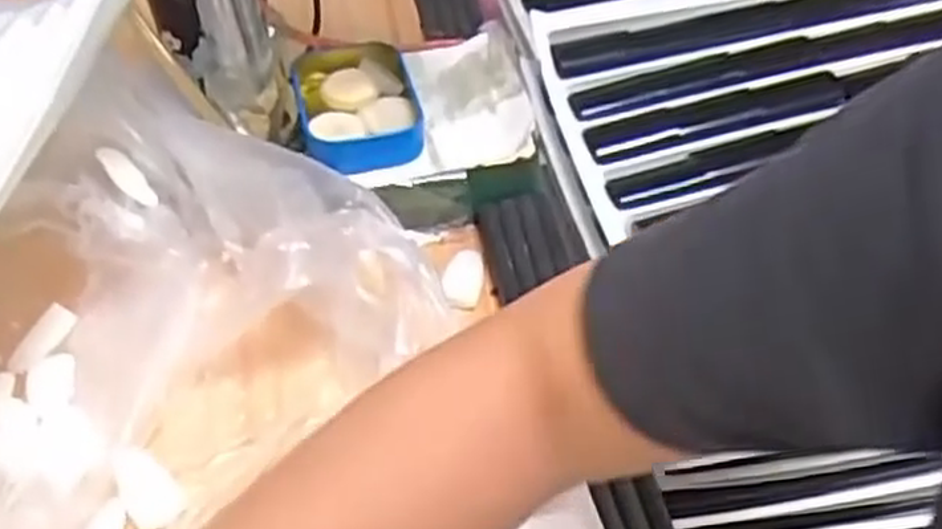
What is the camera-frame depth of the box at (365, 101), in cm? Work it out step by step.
Edges: (297, 109), (421, 109)
True size across the line of sight ≈ 7.1 cm
Size in the image = 421 − 297 = 124 px
Focal length ≈ 950 px
Distance from the camera = focal length × true size / size in the image = 950 × 7.1 / 124 = 54.4 cm
